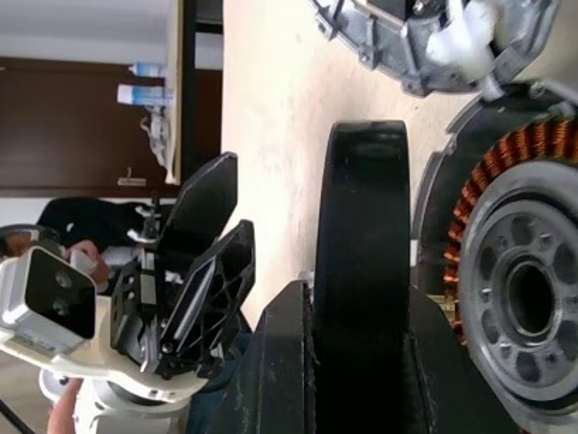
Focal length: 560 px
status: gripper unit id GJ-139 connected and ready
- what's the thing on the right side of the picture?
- a motor stator with copper windings
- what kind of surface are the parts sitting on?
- a light beige tabletop
- Determine whether the point at x=361, y=297 is positioned at a distance of less than 12 centimeters from the camera.
- Yes
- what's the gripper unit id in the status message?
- the gripper unit id is GJ-139.
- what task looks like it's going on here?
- it looks like grippers are being used to work on motor parts on a table.
- From this vantage point, how far off is the silver hub at x=533, y=297, in cm?
- 12.3 centimeters
